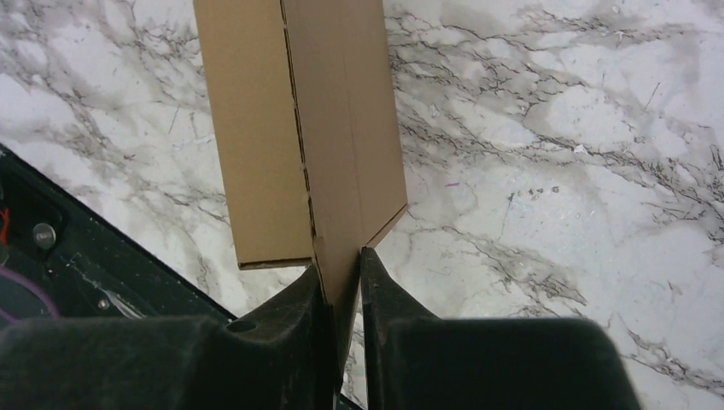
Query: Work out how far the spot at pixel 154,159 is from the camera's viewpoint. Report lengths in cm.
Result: 37.9 cm or so.
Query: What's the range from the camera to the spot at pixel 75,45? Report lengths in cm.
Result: 38.2 cm, roughly.
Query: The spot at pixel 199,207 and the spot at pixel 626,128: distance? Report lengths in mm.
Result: Straight line: 390 mm.
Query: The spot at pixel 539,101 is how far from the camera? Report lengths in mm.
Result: Approximately 303 mm.
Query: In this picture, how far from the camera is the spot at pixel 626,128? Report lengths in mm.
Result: Approximately 292 mm.
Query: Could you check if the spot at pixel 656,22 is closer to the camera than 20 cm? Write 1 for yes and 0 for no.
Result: 0
